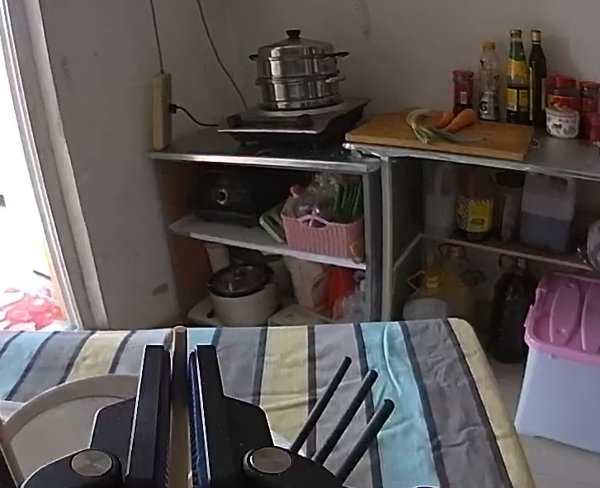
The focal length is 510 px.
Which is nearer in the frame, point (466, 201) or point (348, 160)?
point (348, 160)

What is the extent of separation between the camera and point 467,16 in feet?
4.435

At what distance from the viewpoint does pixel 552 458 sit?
114.1 cm

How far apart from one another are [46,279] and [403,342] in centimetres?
207.4

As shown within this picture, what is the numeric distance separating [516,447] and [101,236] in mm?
1316

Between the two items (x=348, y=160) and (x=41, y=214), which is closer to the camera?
(x=348, y=160)

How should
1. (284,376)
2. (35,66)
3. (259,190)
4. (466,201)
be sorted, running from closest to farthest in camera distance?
1. (284,376)
2. (35,66)
3. (466,201)
4. (259,190)

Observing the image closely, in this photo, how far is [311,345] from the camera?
53.1 cm

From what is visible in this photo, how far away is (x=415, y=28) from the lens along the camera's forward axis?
4.738 ft

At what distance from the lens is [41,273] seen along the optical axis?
208.0 cm

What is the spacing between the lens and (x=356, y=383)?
0.472 metres

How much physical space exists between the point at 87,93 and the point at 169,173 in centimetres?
39.5

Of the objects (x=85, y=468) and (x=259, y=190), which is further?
(x=259, y=190)

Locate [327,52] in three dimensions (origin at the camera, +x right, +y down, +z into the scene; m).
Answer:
(0.094, -0.527, 1.354)

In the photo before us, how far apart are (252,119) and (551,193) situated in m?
0.866

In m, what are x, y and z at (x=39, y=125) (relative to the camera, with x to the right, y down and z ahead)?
(-0.718, -0.336, 1.263)

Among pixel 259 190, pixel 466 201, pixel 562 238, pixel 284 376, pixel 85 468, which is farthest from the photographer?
pixel 259 190

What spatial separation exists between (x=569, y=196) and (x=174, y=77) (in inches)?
48.90

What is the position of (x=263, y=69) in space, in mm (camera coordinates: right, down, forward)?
(-91, -501, 1414)

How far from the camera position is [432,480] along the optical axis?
14.06 inches

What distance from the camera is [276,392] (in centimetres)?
46.5

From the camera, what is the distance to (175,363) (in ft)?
0.383

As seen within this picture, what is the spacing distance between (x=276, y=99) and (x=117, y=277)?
0.726 meters
